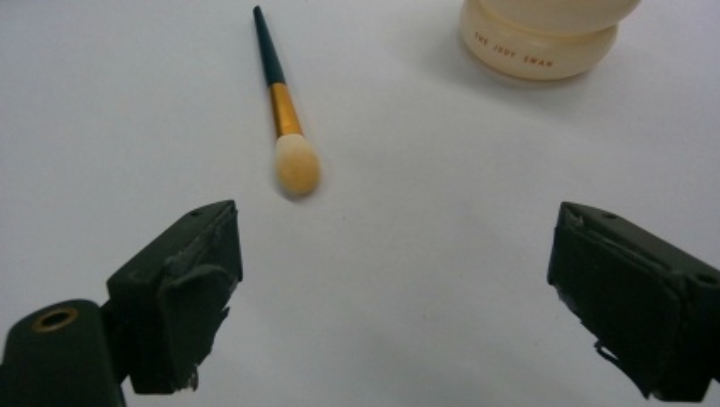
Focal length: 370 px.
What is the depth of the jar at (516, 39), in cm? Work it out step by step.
True size ≈ 9.2 cm
Endpoints: (464, 39), (613, 39)
Size in pixels = 613 - 464 = 149 px
Depth = focal length × true size / size in pixels = 370 × 9.2 / 149 = 22.8 cm
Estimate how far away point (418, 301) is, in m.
0.168
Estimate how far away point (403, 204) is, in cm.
19.6
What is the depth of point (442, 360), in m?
0.154
